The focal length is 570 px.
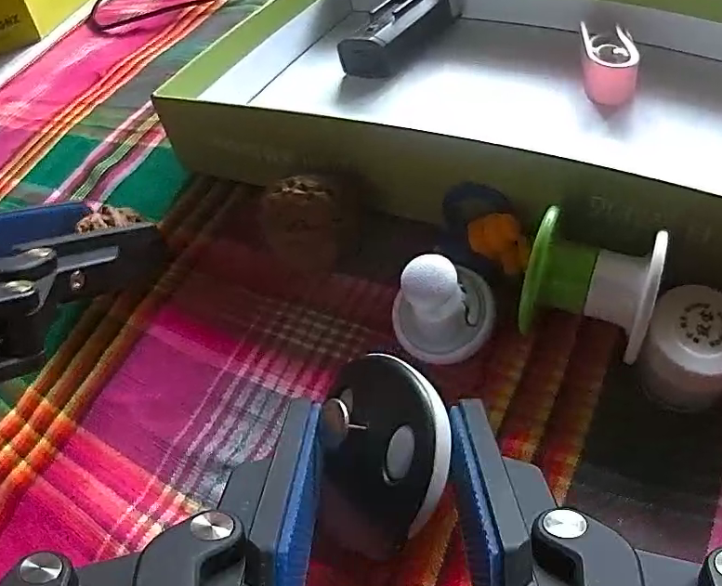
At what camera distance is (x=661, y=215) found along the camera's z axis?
0.421 ft

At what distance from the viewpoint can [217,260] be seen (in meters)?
0.18

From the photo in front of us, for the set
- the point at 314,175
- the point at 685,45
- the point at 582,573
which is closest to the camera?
the point at 582,573

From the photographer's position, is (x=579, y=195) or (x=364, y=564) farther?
(x=579, y=195)

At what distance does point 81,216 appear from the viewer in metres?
0.19

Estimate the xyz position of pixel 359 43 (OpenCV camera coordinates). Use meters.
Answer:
(-0.001, -0.104, 0.223)

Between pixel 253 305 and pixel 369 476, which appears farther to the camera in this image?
pixel 253 305

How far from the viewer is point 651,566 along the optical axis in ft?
0.23

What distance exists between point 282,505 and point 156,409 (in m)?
0.08

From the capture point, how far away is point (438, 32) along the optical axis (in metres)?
0.25

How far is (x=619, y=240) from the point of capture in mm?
140

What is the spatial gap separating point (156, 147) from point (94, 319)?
9.4 centimetres

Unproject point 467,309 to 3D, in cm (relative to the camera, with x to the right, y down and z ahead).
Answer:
(2.6, 0.4, 13.5)

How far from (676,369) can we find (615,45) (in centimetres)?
15.2

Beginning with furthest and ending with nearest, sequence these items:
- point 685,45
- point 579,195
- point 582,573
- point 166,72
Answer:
point 166,72, point 685,45, point 579,195, point 582,573

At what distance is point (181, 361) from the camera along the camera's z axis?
16.0 centimetres

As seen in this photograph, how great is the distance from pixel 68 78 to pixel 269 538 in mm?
343

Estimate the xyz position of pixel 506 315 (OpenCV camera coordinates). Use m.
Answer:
(0.039, 0.006, 0.150)

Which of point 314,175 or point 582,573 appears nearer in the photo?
point 582,573

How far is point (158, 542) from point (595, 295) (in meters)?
0.10

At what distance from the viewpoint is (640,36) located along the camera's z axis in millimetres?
220

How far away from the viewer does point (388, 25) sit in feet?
0.73

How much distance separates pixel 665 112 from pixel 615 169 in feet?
0.31
